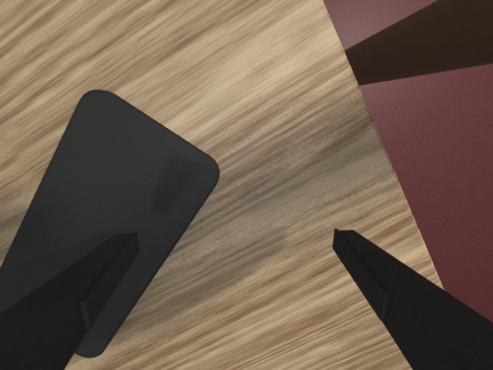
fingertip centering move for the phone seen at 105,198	left by 68 millimeters and up by 14 millimeters
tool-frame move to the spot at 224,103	left by 6 millimeters, up by 61 millimeters and forward by 29 millimeters
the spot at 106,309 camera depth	156 millimeters
